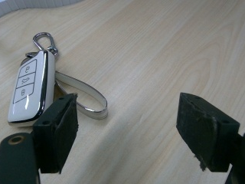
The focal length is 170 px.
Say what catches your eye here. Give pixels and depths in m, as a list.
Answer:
- metal clip [44,41]: 0.196 m

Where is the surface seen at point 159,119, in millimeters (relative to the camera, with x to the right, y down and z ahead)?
(34, 25, 153)

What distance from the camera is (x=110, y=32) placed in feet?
0.681

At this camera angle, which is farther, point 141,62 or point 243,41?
point 243,41

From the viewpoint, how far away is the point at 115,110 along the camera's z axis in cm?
15.6

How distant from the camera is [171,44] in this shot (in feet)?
0.660

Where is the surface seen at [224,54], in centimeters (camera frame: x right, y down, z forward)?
(11.8, -4.3, 19.7)

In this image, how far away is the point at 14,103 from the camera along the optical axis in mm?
137

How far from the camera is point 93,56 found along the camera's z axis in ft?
0.614

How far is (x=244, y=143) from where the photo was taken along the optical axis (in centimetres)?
6.4

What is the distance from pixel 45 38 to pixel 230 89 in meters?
0.215

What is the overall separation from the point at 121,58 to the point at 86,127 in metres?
0.086

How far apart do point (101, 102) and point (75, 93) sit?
0.092 feet

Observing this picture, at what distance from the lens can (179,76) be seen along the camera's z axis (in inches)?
7.03

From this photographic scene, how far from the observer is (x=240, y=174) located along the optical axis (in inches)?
2.49

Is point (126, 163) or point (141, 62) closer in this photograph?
point (126, 163)

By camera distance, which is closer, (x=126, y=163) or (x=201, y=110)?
(x=201, y=110)

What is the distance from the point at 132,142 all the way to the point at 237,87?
0.123m
